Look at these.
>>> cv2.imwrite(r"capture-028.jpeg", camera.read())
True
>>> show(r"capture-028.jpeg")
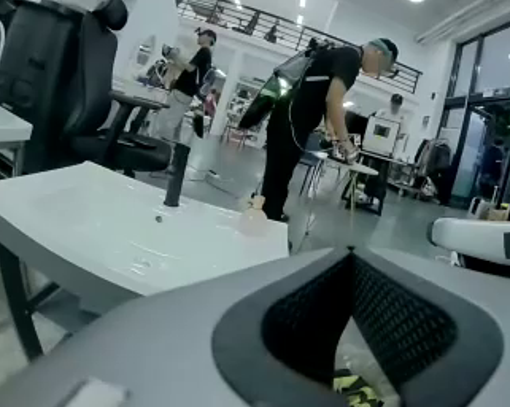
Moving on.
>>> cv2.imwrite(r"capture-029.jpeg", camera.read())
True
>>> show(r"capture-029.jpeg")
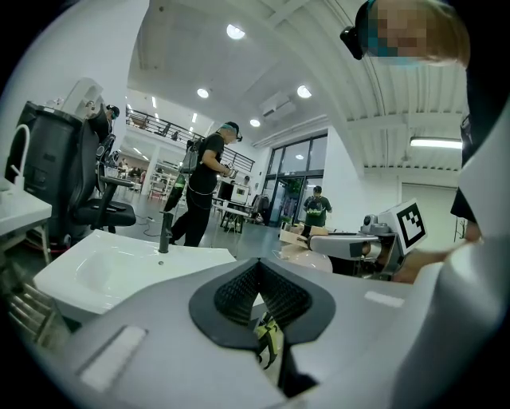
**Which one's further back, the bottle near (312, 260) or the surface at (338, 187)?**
the surface at (338, 187)

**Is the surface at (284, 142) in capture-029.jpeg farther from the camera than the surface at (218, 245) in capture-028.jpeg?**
yes

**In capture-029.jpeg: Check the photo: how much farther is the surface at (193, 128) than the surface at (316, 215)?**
about 3.85m

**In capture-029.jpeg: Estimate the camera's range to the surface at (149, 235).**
about 1.34m

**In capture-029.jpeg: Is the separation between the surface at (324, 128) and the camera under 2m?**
no

